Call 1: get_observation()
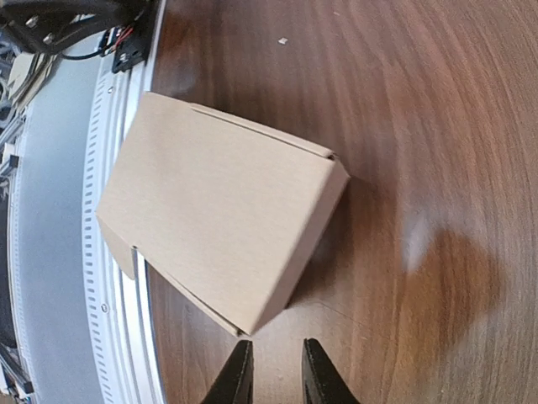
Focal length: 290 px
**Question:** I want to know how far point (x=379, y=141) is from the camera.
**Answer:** 186 millimeters.

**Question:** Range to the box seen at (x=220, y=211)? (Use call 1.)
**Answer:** Depth: 159 millimeters.

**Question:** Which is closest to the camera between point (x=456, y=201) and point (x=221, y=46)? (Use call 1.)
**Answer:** Point (x=456, y=201), I think.

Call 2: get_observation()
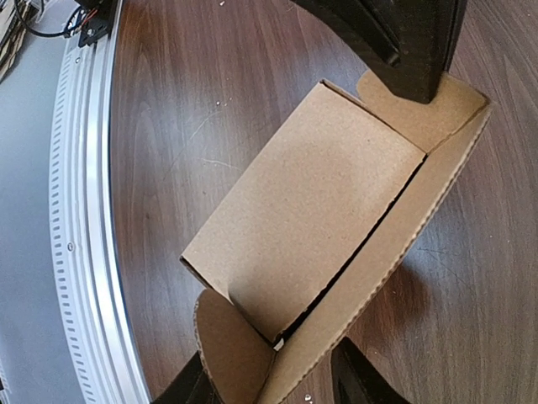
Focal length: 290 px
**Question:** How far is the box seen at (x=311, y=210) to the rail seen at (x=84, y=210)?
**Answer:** Just about 284 millimeters.

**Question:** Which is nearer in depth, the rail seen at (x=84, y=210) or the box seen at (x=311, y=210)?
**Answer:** The box, it seems.

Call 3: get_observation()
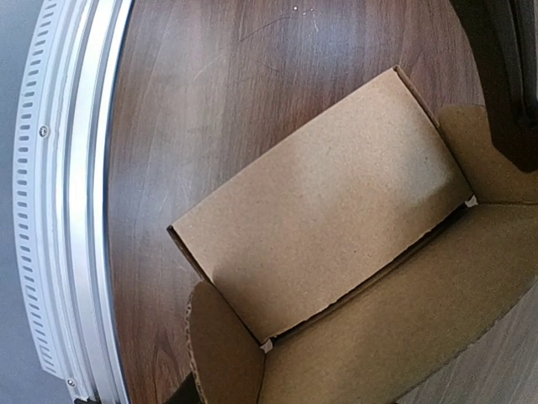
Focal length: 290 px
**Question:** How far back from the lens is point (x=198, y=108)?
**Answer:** About 198 millimeters.

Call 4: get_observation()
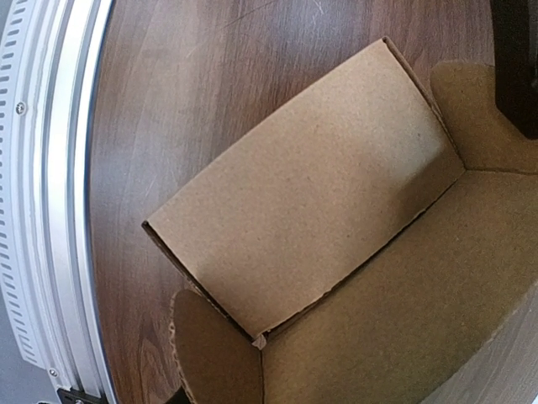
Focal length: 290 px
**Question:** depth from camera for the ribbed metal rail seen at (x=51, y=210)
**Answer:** The depth is 186 millimeters.

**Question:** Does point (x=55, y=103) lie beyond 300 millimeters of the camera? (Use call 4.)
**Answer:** Nope

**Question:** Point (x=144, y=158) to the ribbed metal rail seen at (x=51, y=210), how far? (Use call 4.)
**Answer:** approx 100 millimeters

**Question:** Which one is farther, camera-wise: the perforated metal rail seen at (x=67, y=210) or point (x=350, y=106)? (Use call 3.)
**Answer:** The perforated metal rail seen at (x=67, y=210) lies farther out.

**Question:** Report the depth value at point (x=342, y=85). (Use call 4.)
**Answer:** 109 millimeters from the camera.

